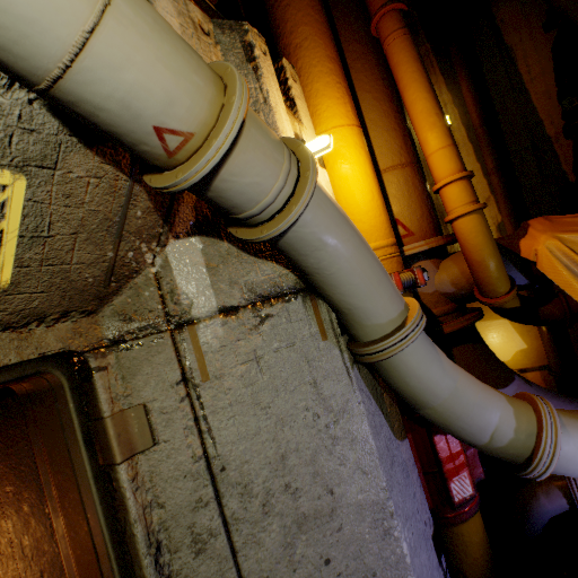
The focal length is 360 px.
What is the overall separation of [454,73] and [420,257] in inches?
95.9

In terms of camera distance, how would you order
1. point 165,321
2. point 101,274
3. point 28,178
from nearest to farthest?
point 28,178 → point 101,274 → point 165,321

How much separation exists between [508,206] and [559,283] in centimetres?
146

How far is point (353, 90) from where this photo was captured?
333 centimetres

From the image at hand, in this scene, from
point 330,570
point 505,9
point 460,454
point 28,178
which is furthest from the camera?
point 505,9

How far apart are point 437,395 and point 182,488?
52.5 inches

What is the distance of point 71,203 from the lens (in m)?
1.26

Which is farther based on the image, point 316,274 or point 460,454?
point 460,454

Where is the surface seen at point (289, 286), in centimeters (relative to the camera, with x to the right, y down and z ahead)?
(1, -2, 193)

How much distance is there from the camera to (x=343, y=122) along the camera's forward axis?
8.74 ft

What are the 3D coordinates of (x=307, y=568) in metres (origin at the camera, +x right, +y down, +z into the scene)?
(0.09, 1.34, 1.76)

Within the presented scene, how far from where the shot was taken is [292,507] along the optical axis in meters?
1.77

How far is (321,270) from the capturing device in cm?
168

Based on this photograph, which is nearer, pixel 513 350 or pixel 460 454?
pixel 460 454

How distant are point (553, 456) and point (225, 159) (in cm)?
218

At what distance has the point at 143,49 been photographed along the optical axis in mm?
890

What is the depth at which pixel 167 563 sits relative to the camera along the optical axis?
5.08 ft

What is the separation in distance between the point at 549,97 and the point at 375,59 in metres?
1.96

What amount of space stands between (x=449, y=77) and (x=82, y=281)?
444 centimetres

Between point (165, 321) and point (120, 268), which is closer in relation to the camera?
point (120, 268)

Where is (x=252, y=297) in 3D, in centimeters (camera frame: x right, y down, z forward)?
(-18, 4, 185)

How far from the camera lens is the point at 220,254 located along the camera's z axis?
1.82 meters

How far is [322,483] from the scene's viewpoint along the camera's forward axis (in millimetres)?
1844
